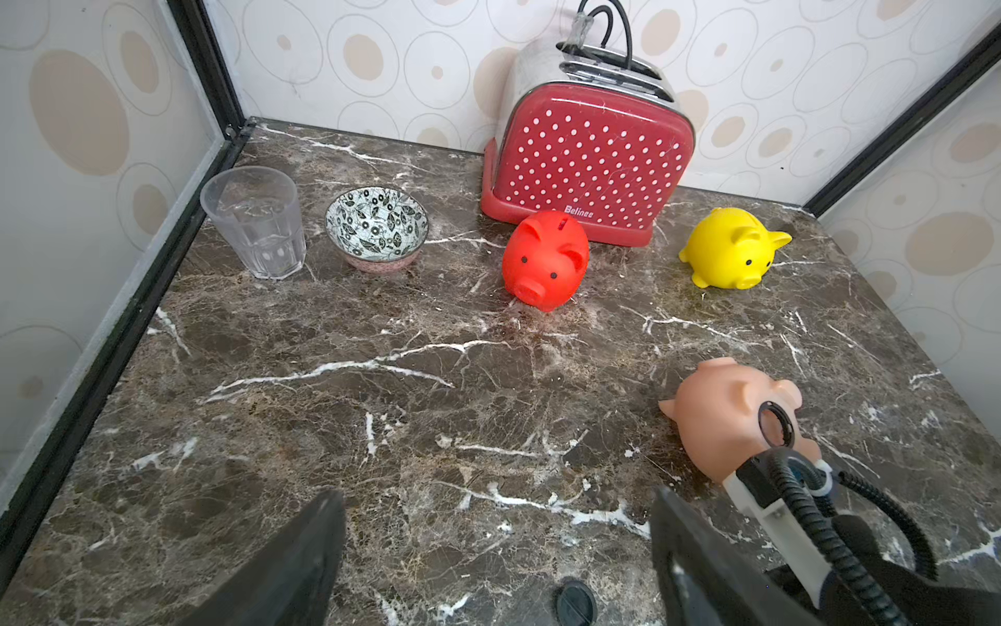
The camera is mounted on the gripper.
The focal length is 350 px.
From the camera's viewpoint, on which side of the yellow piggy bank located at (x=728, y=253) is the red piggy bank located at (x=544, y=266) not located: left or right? Right
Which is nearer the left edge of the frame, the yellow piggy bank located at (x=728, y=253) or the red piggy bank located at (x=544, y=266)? The red piggy bank
